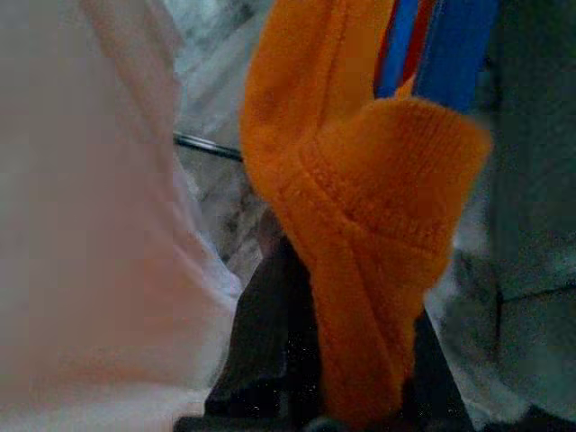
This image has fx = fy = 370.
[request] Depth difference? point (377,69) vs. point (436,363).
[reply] 24 mm
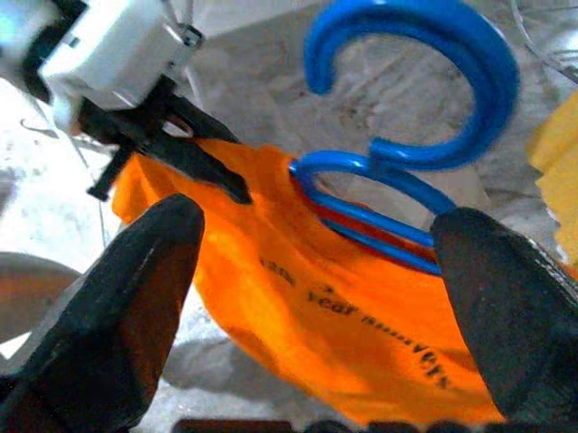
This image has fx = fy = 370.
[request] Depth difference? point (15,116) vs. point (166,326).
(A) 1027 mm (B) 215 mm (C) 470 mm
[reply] (A) 1027 mm
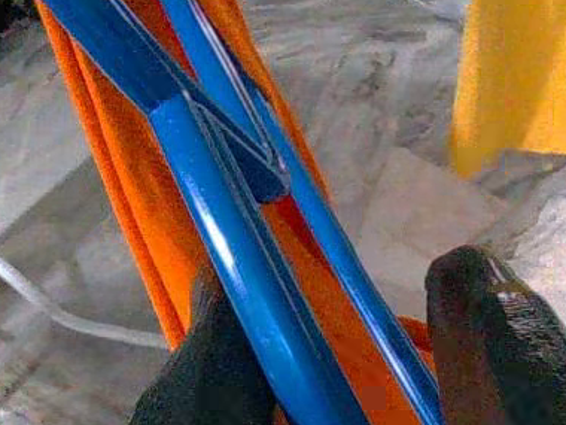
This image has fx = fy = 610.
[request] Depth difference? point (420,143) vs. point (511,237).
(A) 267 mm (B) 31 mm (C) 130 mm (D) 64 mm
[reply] (A) 267 mm
